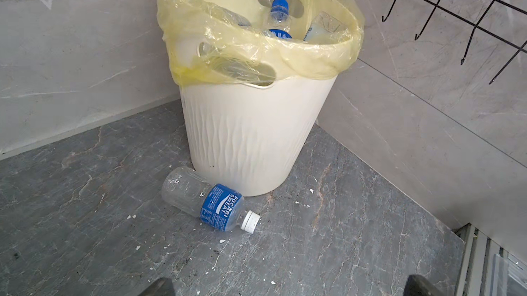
After a horizontal flip of this photo, the gripper would be on which side of the blue label seen at (208, 203): left or right? -> left
If only the gripper can be moved, which way, left or right, should it go in the camera image to line up with the blue label seen at (208, 203)? -> left
